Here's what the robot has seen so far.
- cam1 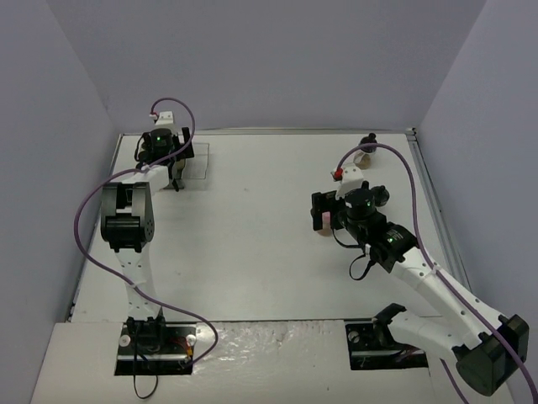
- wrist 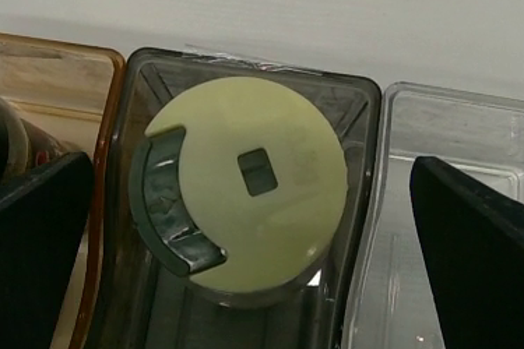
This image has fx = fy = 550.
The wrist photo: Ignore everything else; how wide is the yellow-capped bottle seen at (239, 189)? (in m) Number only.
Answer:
0.045
